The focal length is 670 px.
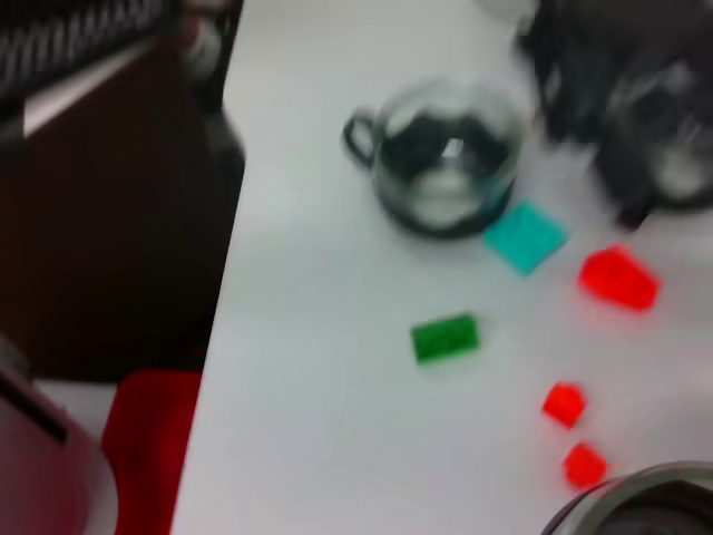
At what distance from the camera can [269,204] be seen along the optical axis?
0.377 m

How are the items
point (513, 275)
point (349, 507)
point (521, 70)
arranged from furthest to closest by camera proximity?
point (521, 70)
point (513, 275)
point (349, 507)

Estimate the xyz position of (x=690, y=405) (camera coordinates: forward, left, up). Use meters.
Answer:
(0.301, -0.144, -0.060)

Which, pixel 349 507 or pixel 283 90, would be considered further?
pixel 283 90

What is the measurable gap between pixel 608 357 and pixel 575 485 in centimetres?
6.2

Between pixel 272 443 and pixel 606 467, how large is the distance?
147mm

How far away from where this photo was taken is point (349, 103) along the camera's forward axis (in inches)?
16.01

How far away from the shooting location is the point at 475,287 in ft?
1.113

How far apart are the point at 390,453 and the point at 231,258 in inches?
5.31

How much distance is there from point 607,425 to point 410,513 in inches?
3.75

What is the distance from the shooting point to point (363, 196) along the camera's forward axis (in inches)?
14.68

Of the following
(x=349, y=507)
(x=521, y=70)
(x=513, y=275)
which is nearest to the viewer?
(x=349, y=507)

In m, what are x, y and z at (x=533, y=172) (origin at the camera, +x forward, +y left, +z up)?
(0.369, -0.092, 0.053)

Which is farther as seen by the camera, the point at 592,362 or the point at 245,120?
the point at 245,120

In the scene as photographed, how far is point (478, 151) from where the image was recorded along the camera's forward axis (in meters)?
0.371

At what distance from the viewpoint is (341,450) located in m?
0.306

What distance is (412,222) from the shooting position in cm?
35.0

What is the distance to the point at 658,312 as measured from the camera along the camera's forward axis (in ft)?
1.060

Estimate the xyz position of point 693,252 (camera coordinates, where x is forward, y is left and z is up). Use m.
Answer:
(0.336, -0.163, 0.009)

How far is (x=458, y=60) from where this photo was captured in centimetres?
41.2

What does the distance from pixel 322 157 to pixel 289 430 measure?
0.159m

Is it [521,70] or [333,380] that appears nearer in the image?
[333,380]

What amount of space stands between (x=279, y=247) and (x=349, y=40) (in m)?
0.155
